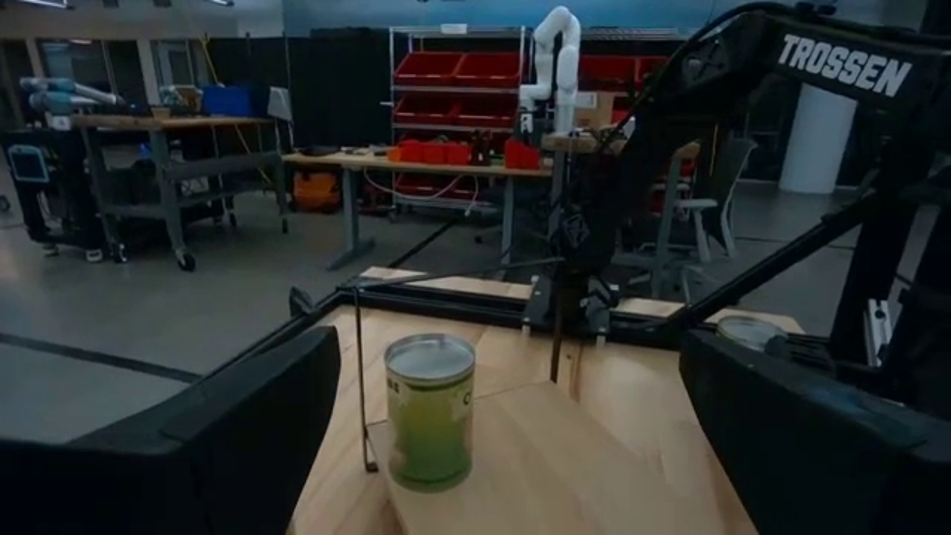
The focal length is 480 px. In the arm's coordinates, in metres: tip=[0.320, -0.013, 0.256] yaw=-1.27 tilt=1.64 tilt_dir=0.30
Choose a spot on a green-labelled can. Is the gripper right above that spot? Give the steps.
Green-labelled can: at (431, 358)
Spot straight below the gripper: below the image
Error right in the image ≈ -0.038 m
Error up in the image ≈ 0.220 m
Image right, in the arm's axes = (cos(yaw), sin(yaw)) = (cos(-1.27), sin(-1.27)) = (0.296, -0.955)
Image up, in the arm's axes = (-sin(yaw), cos(yaw)) = (0.955, 0.296)
Move = error right · image right + error up · image up = -0.038 · (0.296, -0.955) + 0.220 · (0.955, 0.296) = (0.199, 0.101) m
New position = tip + move = (0.320, -0.013) + (0.199, 0.101) = (0.519, 0.088) m
Distance to move = √(0.199² + 0.101²) = 0.223 m
Lined up (within 0.02 m)? 0.223 ≥ 0.02, so no
